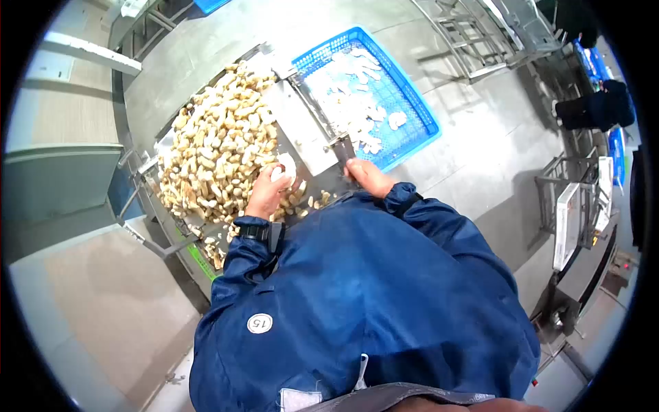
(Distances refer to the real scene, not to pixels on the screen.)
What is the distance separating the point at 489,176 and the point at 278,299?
64.91 inches

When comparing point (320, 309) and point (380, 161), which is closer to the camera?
point (320, 309)

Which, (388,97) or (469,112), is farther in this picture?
(469,112)

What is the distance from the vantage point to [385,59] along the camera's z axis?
69.8 cm

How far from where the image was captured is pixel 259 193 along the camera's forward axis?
0.466 meters

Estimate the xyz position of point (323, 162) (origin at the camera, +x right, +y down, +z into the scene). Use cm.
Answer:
(0.0, -10.1, 58.3)

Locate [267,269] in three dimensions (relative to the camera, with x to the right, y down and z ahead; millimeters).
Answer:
(-118, 147, 415)

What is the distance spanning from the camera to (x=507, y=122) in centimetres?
119.2

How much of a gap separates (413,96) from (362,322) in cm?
82.5

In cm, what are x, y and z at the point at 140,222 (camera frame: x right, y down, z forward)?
(-137.7, 17.7, 113.0)

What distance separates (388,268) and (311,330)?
10.3 centimetres

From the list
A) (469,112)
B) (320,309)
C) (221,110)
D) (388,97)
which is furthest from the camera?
(469,112)

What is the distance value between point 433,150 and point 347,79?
862 mm

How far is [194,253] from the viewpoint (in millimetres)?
799

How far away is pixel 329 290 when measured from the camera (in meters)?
0.212

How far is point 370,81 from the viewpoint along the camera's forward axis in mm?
774

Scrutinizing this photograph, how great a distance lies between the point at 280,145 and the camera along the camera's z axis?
1.960 feet

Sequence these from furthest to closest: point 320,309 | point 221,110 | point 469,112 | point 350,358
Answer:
point 469,112 > point 221,110 > point 320,309 > point 350,358

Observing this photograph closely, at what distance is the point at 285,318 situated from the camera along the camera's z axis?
204mm

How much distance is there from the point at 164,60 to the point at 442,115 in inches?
90.07

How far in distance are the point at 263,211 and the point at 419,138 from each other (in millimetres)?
687

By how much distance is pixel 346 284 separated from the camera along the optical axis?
21.1cm

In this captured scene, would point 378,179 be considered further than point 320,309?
Yes
